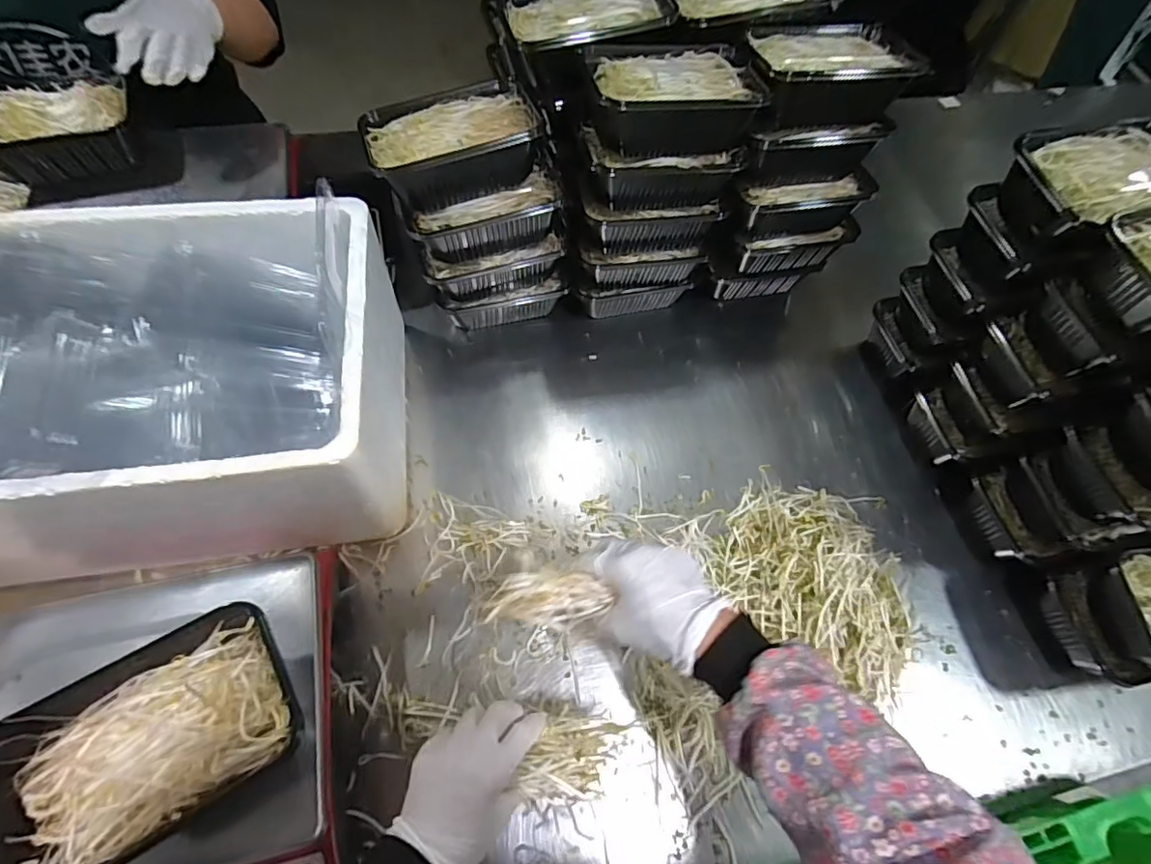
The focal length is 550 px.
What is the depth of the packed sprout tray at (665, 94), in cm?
58.0
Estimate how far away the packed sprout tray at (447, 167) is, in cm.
59.3
